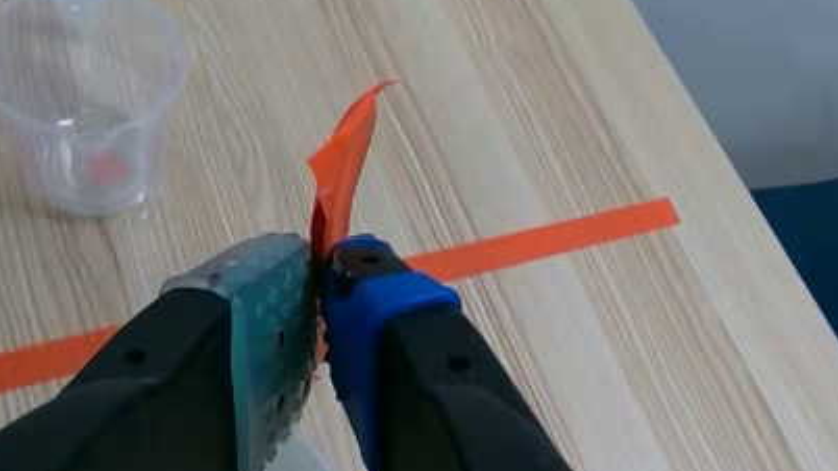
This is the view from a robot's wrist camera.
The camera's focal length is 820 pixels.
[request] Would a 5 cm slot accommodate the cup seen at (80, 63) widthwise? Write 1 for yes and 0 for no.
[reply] 0
